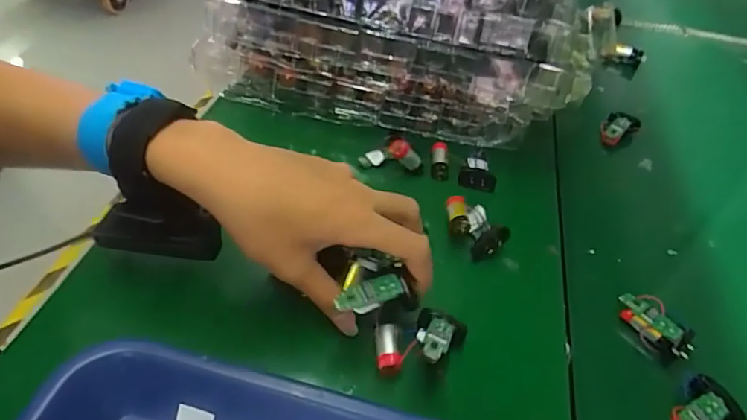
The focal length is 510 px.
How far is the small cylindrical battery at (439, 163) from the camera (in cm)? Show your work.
Endpoints: (439, 141), (439, 181)
True size: about 3.6 cm
Size in the image = 181 - 141 = 40 px
Depth = focal length * true size / size in the image = 510 * 3.6 / 40 = 45.9 cm
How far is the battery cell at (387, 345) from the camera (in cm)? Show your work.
Endpoints: (386, 323), (390, 373)
True size: about 3.2 cm
Size in the image = sqrt((390 - 386)^2 + (373 - 323)^2) = 50 px
Depth = focal length * true size / size in the image = 510 * 3.2 / 50 = 32.6 cm
